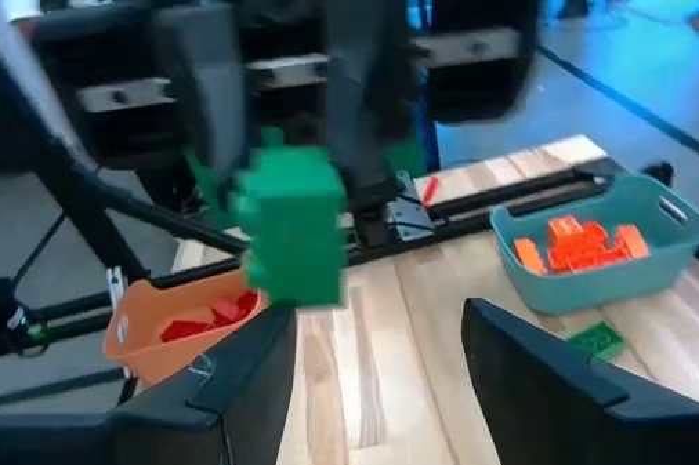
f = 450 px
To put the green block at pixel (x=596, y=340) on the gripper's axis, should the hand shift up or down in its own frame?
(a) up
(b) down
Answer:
(b)
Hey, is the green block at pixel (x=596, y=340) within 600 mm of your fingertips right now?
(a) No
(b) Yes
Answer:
(b)
